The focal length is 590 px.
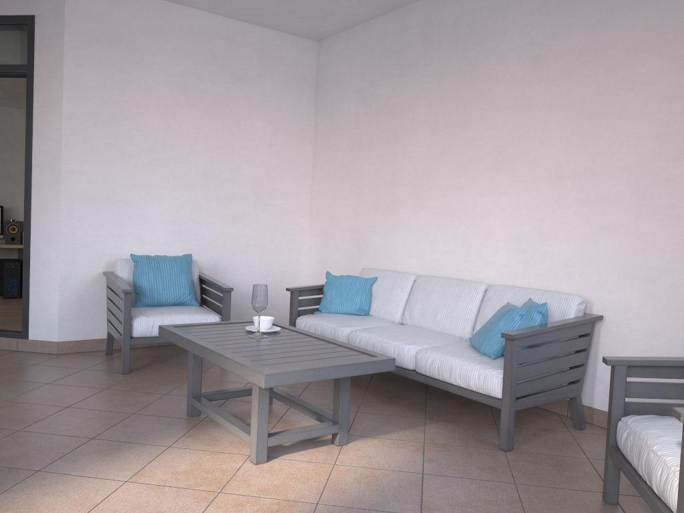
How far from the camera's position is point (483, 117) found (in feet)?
13.6

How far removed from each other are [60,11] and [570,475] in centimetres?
463

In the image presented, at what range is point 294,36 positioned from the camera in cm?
566

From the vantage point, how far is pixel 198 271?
207 inches

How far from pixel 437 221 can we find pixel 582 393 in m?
1.62

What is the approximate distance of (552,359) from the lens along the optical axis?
3140mm

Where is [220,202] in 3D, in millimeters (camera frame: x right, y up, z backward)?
(-1091, 490, -5329)

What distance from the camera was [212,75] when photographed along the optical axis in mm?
5208

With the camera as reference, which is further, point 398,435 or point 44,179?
point 44,179

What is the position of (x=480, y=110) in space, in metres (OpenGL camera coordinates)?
(0.97, 1.02, -4.16)

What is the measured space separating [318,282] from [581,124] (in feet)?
9.78

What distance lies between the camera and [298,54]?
570cm

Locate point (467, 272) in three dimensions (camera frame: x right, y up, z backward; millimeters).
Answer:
(901, -112, -4240)

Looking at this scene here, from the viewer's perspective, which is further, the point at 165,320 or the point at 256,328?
the point at 165,320

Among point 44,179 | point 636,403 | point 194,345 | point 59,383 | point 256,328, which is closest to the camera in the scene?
point 636,403

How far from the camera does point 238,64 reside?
17.5 ft

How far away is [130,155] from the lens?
4838mm

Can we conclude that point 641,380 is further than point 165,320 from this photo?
No

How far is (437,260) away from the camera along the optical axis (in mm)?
4485

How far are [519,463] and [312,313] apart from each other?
2.29 m

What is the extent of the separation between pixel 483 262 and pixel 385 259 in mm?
1052

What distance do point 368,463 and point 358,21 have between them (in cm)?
391

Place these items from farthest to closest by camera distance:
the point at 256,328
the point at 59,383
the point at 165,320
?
the point at 165,320 → the point at 59,383 → the point at 256,328
